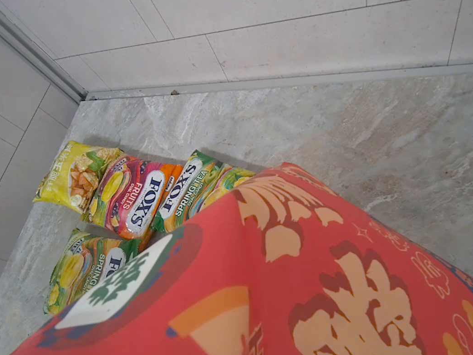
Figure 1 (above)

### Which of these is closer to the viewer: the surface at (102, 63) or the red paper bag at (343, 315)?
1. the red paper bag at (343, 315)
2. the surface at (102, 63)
1

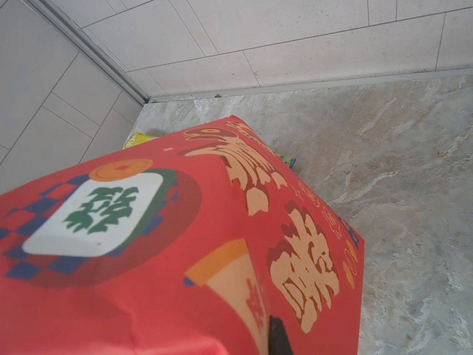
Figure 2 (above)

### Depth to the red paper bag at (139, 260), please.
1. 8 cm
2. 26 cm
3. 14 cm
1

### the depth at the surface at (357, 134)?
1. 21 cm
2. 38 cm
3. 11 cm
2

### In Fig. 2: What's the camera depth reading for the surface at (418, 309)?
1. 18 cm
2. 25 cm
2

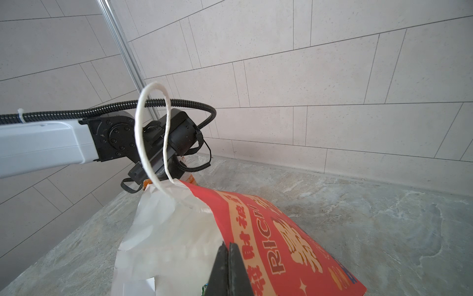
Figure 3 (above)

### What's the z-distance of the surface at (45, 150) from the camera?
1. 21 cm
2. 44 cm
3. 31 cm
1

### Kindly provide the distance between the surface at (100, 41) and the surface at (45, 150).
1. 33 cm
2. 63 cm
2

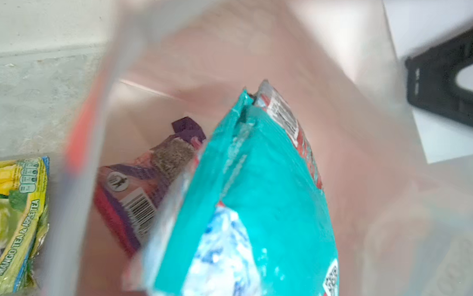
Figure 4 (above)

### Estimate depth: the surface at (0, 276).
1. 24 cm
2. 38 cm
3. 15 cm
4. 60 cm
1

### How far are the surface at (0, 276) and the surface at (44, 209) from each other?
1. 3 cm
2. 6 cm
2

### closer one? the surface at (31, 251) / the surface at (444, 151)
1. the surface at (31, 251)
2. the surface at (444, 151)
2

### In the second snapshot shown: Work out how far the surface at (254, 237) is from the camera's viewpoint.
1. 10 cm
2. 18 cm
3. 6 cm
1

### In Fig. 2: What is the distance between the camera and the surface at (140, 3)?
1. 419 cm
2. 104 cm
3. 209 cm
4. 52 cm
4

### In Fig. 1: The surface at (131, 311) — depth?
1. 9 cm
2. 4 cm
1

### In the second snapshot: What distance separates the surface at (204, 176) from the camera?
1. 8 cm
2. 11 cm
2

